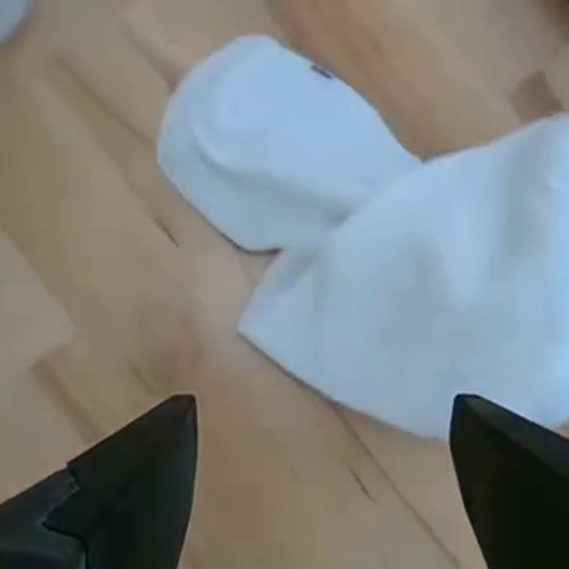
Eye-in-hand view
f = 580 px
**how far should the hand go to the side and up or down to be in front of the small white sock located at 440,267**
1.7 inches to the right, then 0.4 inches up

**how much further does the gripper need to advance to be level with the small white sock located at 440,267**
Roughly 3.0 inches

